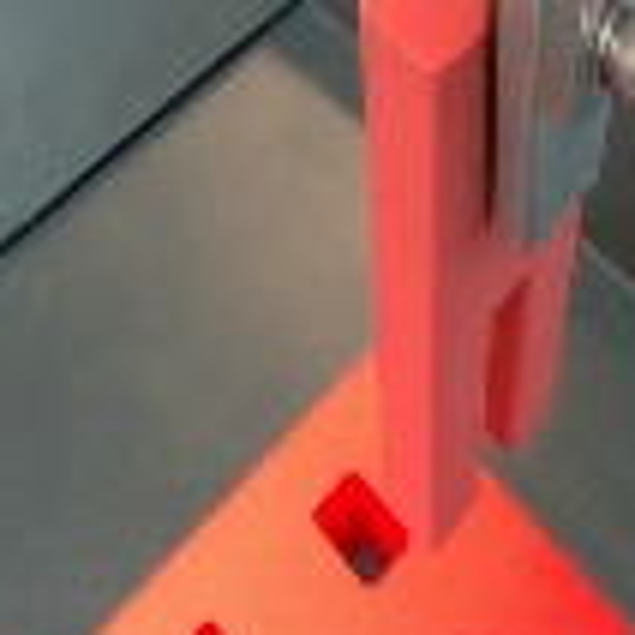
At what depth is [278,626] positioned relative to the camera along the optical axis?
14.10 inches

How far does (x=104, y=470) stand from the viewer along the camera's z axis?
45.7cm

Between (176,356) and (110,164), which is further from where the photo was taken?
(110,164)

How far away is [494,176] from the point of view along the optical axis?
136 mm

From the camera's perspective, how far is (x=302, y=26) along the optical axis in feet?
1.92

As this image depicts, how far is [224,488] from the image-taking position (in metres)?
0.45

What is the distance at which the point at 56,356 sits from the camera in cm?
49.1

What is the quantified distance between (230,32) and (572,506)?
0.30 m

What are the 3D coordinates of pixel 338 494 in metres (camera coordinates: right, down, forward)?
(0.009, 0.054, 0.385)

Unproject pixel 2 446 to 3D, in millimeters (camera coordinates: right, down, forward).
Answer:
(-149, 47, 470)

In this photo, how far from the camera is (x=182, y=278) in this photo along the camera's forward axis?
0.51 m

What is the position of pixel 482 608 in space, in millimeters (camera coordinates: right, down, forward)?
(63, 83, 351)

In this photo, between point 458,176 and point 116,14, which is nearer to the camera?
point 458,176

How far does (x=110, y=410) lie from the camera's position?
47.2cm

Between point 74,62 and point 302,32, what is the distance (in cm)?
13.4

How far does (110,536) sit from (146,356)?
0.246ft

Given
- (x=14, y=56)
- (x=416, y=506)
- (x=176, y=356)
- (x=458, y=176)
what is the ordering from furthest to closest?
(x=14, y=56) → (x=176, y=356) → (x=416, y=506) → (x=458, y=176)

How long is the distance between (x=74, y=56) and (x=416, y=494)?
0.41 meters

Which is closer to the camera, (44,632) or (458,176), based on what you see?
(458,176)

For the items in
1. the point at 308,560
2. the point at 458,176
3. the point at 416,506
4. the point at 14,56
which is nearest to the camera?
the point at 458,176

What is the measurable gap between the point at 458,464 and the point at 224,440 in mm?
290

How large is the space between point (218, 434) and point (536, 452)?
152mm

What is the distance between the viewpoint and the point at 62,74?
0.54 meters
